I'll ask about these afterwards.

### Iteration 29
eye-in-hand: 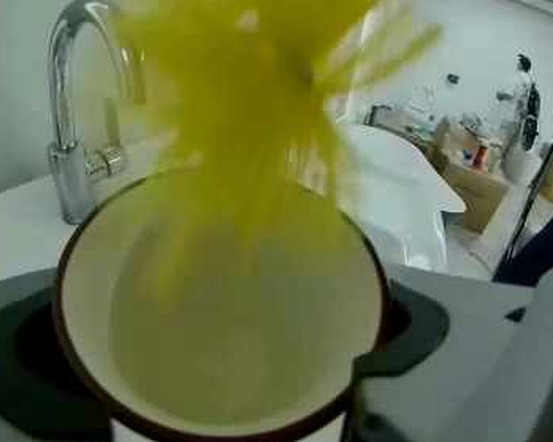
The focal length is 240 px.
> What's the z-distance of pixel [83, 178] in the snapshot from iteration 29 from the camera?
By my estimate, pixel [83, 178] in the snapshot from iteration 29 is 217 mm from the camera.
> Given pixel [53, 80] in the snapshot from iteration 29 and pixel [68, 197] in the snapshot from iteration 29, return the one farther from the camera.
Looking at pixel [53, 80] in the snapshot from iteration 29 and pixel [68, 197] in the snapshot from iteration 29, the one further back is pixel [68, 197] in the snapshot from iteration 29.

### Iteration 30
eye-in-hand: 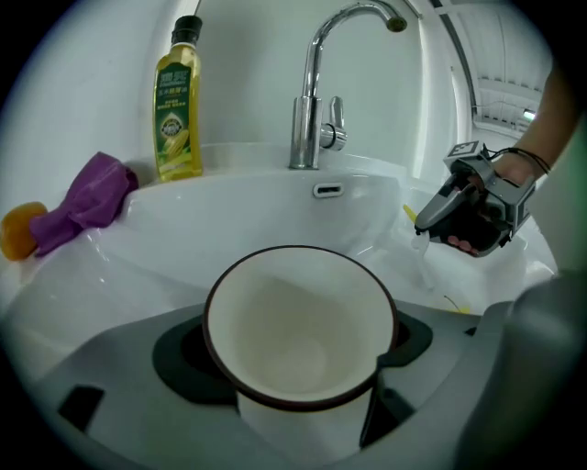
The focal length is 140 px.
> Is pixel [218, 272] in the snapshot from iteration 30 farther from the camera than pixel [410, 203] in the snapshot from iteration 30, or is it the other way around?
Between pixel [410, 203] in the snapshot from iteration 30 and pixel [218, 272] in the snapshot from iteration 30, the one that lies farther from the camera is pixel [410, 203] in the snapshot from iteration 30.
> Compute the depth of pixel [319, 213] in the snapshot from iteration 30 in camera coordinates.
Pixel [319, 213] in the snapshot from iteration 30 lies at roughly 180 mm from the camera.
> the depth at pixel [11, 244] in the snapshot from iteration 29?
Pixel [11, 244] in the snapshot from iteration 29 has a depth from the camera of 183 mm.
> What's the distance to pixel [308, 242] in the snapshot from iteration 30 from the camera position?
Pixel [308, 242] in the snapshot from iteration 30 appears at a camera distance of 186 mm.
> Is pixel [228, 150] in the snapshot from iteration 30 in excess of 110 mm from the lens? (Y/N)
Y
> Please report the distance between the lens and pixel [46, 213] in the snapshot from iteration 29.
From the lens, pixel [46, 213] in the snapshot from iteration 29 is about 225 mm away.
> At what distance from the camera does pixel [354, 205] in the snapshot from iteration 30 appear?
Pixel [354, 205] in the snapshot from iteration 30 appears at a camera distance of 210 mm.
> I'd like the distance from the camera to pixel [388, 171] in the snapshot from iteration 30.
From the lens, pixel [388, 171] in the snapshot from iteration 30 is about 361 mm away.
